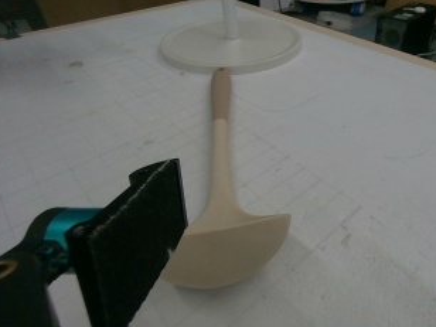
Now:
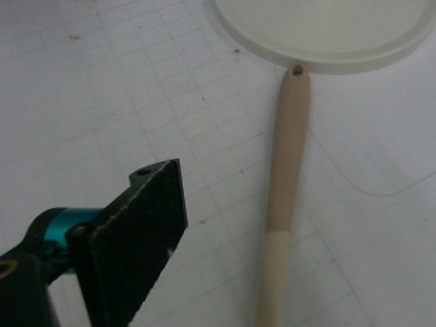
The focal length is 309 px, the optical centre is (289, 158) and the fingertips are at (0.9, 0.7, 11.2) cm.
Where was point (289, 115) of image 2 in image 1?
[218, 82]
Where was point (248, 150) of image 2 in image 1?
[196, 107]
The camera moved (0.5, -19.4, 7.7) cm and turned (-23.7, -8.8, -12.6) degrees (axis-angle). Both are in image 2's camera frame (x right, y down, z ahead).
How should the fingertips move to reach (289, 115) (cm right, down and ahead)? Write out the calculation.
In image 1: (218, 82)
Lens distortion: small
Without the rotation = (218, 82) rotated by (23.7, 8.8, 12.6) degrees = (294, -87)
Shift in y = -87 − 115 = -202 px
Pixels from centre = -87 − 158 = -245 px
Depth = (focal length × move down − pixels from centre × move ahead) ÷ shift = (309 × (-19.4) − (-245) × 7.7) ÷ (-202) = (-5994.6 − (-1886.5)) ÷ (-202) = -4108.1 ÷ (-202) = 20.3 cm
Right of the camera = (x − centre x) × depth ÷ focal length = (289 − 289) × 20.3 ÷ 309 = 0.0 cm
Down from the camera = (y − centre y) × depth ÷ focal length = (115 − 158) × 20.3 ÷ 309 = -2.8 cm
From the fingertips = (right, down, depth) − fingertips = (0.0, -2.8, 20.3) − (0.9, 0.7, 11.2) = (-0.9, -3.5, 9.1) cm
Between the fingers? no
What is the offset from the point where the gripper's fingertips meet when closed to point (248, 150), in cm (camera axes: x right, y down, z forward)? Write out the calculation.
In image 1: (196, 107)
Lens distortion: small
Without the rotation = (196, 107) rotated by (23.7, 8.8, 12.6) degrees = (265, -56)
Shift in y = -56 − 150 = -206 px
Pixels from centre = -56 − 158 = -214 px
Depth = (focal length × move down − pixels from centre × move ahead) ÷ shift = (309 × (-19.4) − (-214) × 7.7) ÷ (-206) = (-5994.6 − (-1647.8)) ÷ (-206) = -4346.8 ÷ (-206) = 21.1 cm
Right of the camera = (x − centre x) × depth ÷ focal length = (248 − 289) × 21.1 ÷ 309 = -2.8 cm
Down from the camera = (y − centre y) × depth ÷ focal length = (150 − 158) × 21.1 ÷ 309 = -0.5 cm
From the fingertips = (right, down, depth) − fingertips = (-2.8, -0.5, 21.1) − (0.9, 0.7, 11.2) = (-3.7, -1.2, 9.9) cm
Between the fingers? no
